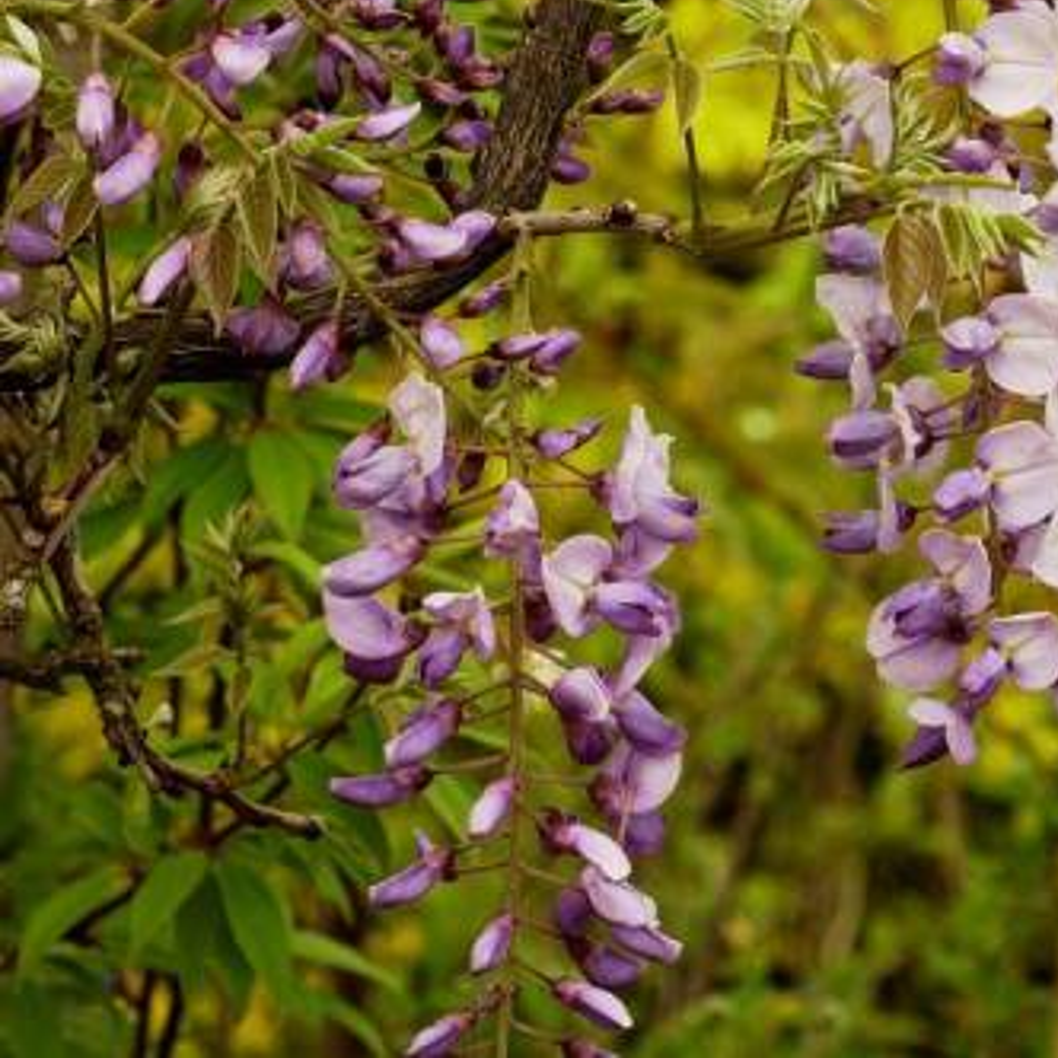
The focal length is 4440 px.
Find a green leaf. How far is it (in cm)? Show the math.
Pixel: (256, 922)
Endpoints: (231, 858), (285, 989)
Span in the image = √((285 - 231)² + (989 - 858)²) = 142 px
Real span ≈ 3.4 cm
Distance = focal length × real span / span in the image = 4440 × 3.4 / 142 = 106.3 cm
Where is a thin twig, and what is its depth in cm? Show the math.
Pixel: (129, 721)
Endpoints: (52, 559), (291, 836)
Span in the image = √((291 - 52)² + (836 - 559)²) = 366 px
Real span ≈ 7.2 cm
Distance = focal length × real span / span in the image = 4440 × 7.2 / 366 = 87.3 cm
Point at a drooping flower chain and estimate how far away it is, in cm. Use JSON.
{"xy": [1011, 68], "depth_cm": 83.3}
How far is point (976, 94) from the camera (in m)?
0.832
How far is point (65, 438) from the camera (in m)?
0.846
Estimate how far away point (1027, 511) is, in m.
0.832
